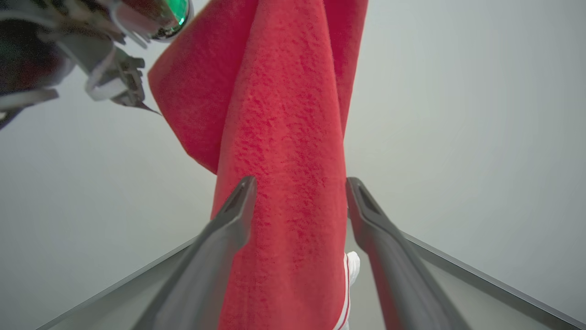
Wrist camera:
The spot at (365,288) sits 595 millimeters from the camera.
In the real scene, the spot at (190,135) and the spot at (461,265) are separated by 733 millimeters, point to point.
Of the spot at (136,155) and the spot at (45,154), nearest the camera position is the spot at (45,154).
